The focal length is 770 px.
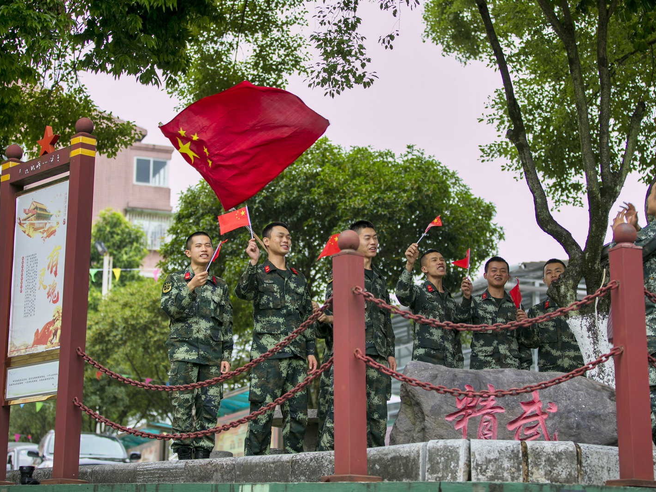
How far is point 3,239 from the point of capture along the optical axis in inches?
228

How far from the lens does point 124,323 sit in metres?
22.2

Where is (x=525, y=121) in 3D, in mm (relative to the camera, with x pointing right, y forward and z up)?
(2740, 10627, 1718)

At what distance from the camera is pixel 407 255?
6.39m

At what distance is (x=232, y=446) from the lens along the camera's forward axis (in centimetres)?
2218

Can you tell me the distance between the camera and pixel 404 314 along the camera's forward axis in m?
4.14

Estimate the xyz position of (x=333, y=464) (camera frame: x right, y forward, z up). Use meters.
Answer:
(0.03, 4.19, -1.19)

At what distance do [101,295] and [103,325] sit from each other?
3.96m

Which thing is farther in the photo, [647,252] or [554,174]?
[554,174]

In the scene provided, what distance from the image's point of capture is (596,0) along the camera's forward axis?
808 cm

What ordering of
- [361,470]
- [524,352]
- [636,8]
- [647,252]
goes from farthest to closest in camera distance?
1. [524,352]
2. [636,8]
3. [647,252]
4. [361,470]

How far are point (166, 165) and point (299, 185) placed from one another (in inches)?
972

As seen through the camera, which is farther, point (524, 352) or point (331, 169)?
point (331, 169)

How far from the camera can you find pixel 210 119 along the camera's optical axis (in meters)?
7.29

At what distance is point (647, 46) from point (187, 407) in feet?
19.3

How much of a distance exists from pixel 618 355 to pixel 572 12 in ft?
24.3

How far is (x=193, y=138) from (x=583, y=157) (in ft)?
12.8

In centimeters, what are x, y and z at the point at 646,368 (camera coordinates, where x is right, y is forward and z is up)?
(161, 386, -62)

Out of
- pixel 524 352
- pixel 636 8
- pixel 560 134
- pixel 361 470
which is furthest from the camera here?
pixel 560 134

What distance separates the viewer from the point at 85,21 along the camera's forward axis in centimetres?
756

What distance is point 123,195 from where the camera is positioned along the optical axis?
1431 inches

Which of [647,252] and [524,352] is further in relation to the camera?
[524,352]

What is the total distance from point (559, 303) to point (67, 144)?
6.90 metres
